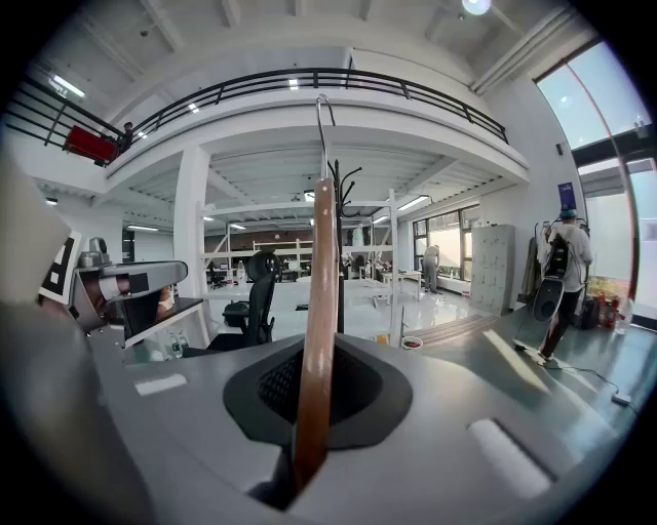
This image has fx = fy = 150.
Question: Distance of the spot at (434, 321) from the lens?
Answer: About 2445 mm.

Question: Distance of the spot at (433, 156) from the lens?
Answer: About 1929 mm.

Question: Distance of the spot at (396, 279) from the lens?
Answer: About 1400 mm.

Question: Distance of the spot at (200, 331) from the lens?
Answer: About 1120 mm.

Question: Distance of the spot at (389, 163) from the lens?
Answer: About 2295 mm.

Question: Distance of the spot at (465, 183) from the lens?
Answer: About 2644 mm.

